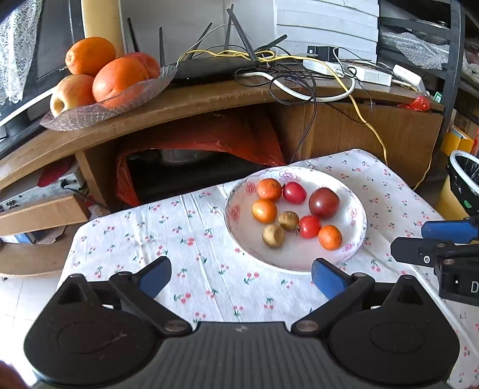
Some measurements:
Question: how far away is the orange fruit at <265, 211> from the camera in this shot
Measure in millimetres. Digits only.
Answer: 276

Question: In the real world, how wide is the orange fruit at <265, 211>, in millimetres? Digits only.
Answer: 33

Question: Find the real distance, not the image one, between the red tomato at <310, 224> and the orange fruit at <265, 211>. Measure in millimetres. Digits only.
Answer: 58

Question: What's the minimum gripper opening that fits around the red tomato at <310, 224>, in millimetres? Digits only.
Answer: 26

